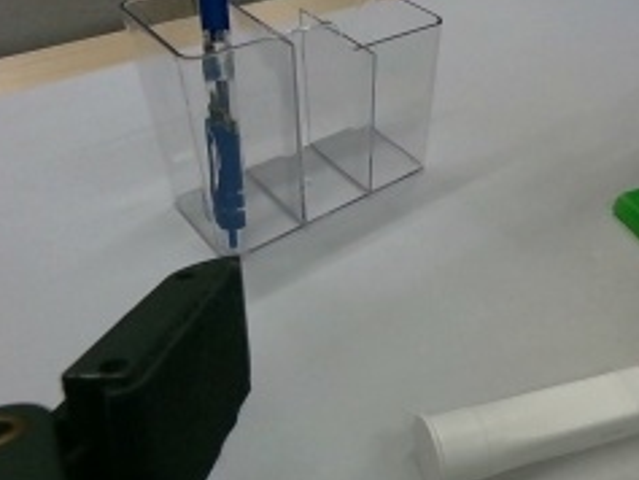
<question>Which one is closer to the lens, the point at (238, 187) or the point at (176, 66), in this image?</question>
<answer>point at (176, 66)</answer>
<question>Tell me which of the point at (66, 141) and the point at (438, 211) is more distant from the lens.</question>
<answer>point at (66, 141)</answer>
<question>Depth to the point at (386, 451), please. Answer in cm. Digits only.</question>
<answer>20.9</answer>
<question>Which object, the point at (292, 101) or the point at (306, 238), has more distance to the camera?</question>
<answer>point at (306, 238)</answer>
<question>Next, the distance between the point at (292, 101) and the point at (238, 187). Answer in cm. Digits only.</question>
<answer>4.4</answer>
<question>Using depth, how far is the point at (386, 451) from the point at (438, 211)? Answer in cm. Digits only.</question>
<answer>13.8</answer>
